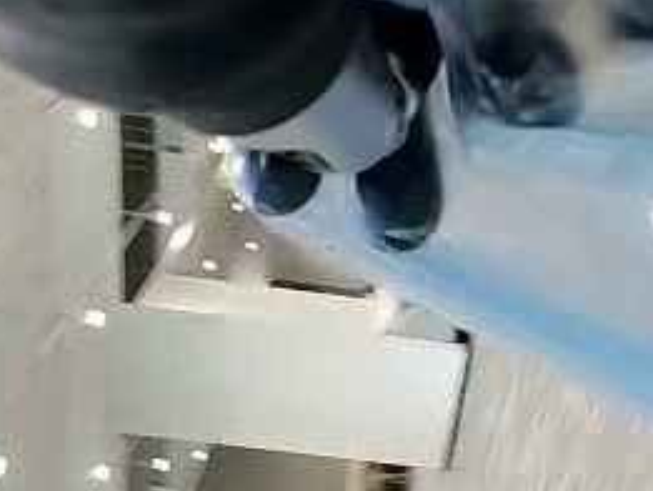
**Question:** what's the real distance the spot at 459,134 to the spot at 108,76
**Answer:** 6cm

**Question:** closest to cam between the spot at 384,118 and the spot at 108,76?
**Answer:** The spot at 108,76

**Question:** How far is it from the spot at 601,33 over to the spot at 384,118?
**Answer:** 4cm

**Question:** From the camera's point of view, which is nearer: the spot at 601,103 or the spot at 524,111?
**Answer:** The spot at 524,111

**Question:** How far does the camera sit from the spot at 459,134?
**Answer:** 11cm

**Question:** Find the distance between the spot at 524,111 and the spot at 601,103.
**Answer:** 3cm

